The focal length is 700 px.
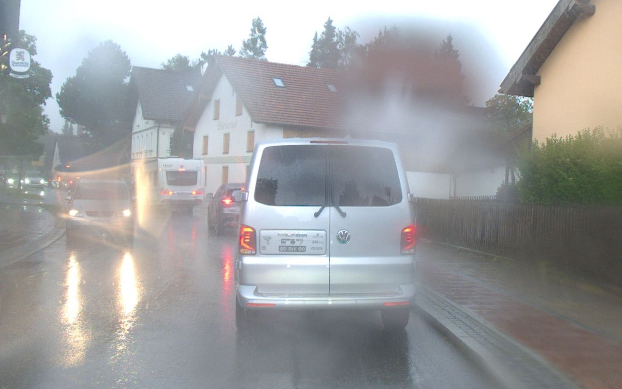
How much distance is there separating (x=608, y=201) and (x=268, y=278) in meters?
5.91

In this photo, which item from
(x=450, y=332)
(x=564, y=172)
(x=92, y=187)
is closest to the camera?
(x=450, y=332)

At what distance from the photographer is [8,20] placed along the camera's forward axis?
101 feet

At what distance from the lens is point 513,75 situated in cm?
1733

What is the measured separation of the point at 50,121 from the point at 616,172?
179 ft

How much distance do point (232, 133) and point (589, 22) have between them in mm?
31938

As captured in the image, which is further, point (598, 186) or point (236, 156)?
point (236, 156)

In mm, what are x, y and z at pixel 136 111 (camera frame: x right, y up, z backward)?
(-18692, 8449, -75348)

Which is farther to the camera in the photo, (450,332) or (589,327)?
(589,327)

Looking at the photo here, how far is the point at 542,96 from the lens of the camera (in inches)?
684

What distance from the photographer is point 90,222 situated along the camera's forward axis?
63.8 feet

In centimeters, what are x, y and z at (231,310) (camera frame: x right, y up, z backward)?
(-73, -101, -643)

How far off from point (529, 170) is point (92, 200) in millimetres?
12481

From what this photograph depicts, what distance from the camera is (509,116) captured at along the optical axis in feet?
122

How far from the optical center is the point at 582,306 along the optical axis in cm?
811

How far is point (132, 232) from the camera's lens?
65.8ft

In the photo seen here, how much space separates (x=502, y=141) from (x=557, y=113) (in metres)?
15.3

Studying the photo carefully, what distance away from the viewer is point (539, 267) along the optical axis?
11.6 meters

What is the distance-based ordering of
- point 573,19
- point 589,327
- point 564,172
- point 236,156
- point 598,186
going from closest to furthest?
point 589,327 < point 598,186 < point 564,172 < point 573,19 < point 236,156

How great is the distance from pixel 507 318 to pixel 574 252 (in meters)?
4.69

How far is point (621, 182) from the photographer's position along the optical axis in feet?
31.3

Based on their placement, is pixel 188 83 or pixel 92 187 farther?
pixel 188 83

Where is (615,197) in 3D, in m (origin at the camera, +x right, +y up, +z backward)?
(4.33, -0.04, -9.69)
